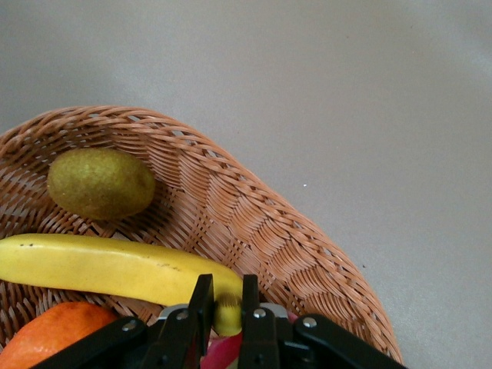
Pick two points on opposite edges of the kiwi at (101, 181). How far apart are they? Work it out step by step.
Real size ≈ 5.2 cm
Edges: (101, 147), (101, 221)
Apparent size = 221 - 147 = 74 px
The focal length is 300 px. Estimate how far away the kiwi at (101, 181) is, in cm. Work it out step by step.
Distance = focal length × real size / apparent size = 300 × 5.2 / 74 = 21.1 cm
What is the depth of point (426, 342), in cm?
23.8
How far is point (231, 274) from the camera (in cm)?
18.0
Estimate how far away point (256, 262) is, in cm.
24.1
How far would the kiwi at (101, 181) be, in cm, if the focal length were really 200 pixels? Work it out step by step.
Distance = focal length × real size / apparent size = 200 × 5.2 / 74 = 14.1 cm
